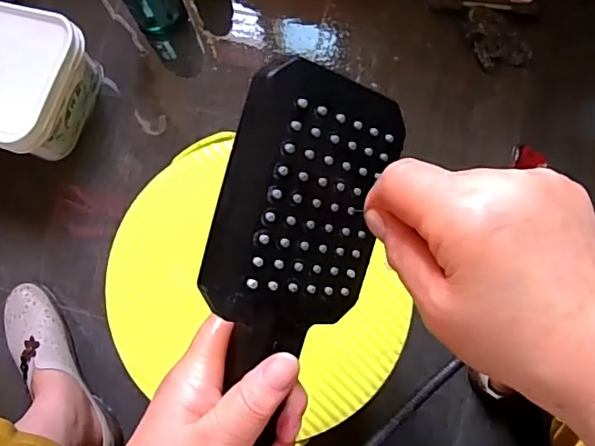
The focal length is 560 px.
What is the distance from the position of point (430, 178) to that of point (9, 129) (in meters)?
0.548

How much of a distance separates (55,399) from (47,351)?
8.3 centimetres

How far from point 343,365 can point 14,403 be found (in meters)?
0.518

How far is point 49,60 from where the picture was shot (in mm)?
592

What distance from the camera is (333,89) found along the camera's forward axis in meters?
0.242

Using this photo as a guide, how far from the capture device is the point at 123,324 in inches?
17.67

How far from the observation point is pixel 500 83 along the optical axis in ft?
2.412

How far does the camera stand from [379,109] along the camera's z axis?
0.264 meters

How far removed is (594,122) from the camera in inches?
29.67

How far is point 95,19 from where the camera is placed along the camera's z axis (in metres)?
0.764

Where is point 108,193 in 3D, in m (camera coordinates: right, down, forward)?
(-0.255, -0.041, 0.725)

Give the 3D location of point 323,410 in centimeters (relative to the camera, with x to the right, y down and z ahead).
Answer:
(2.1, 15.3, 43.8)

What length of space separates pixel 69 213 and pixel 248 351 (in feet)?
1.795

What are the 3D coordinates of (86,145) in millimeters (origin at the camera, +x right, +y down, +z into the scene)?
(-290, -109, 726)

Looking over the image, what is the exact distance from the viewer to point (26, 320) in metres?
0.659

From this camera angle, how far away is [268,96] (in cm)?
22.7

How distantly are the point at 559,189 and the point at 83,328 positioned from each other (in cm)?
66.0
